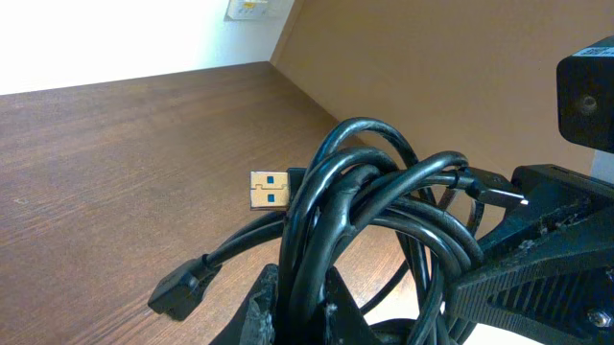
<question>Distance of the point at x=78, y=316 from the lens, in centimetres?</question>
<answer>33.3 centimetres.</answer>
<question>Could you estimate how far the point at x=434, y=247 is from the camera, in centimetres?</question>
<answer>11.5 centimetres.</answer>
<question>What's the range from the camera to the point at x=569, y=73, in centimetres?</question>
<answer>14.0 centimetres.</answer>
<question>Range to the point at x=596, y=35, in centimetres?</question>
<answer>57.1 centimetres.</answer>
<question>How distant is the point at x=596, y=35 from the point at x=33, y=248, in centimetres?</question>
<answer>94.2 centimetres.</answer>
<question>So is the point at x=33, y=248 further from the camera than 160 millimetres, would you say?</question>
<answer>Yes.</answer>
